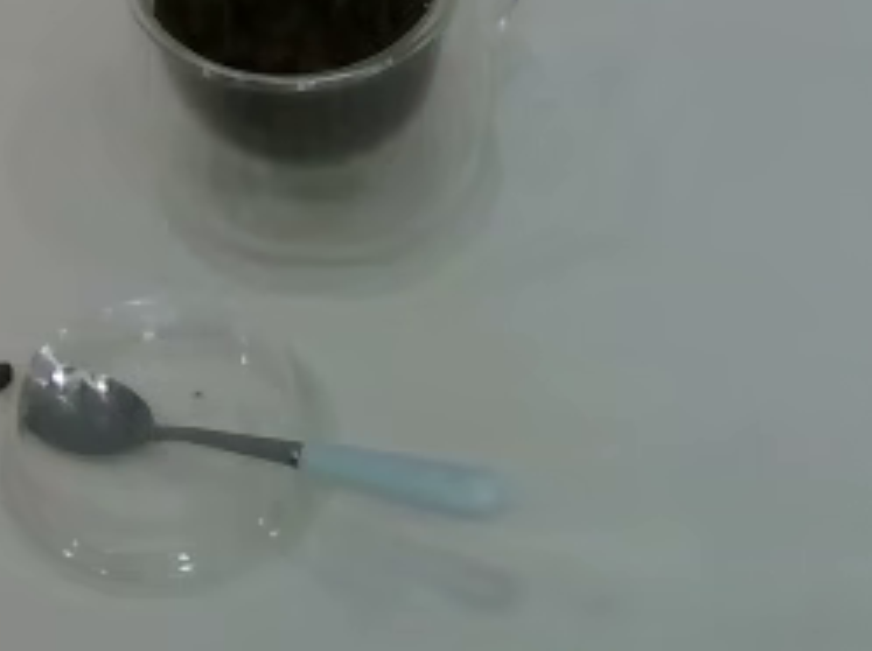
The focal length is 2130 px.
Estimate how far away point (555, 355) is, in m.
0.592
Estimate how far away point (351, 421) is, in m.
0.578
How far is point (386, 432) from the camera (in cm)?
57.6
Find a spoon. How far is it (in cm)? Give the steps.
Position in the image: (82, 411)
Opposite edges: (21, 398), (494, 513)
Size in the image = sqrt((494 - 21)**2 + (513 - 398)**2) = 487 px
Real size ~ 12.9 cm
Depth = focal length * real size / size in the image = 2130 * 12.9 / 487 = 56.4 cm
